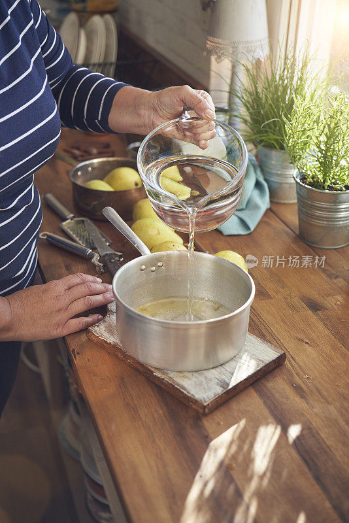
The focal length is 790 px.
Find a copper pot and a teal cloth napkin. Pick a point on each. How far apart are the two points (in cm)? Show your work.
Copper pot: at (102, 197), depth ≈ 151.6 cm
Teal cloth napkin: at (249, 202), depth ≈ 157.0 cm
Offset across the image ≈ 28.9 cm
Depth offset = 157.0 - 151.6 = 5.4 cm
Straight-line distance = √(offset across the image² + depth offset²) = √(28.9² + 5.4²) = 29.4 cm
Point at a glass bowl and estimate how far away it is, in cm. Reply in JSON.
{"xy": [192, 173], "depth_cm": 128.4}
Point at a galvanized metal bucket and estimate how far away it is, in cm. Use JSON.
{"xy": [278, 174], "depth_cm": 159.5}
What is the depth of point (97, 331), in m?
1.221
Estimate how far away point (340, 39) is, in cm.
165.7
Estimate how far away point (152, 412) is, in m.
1.128
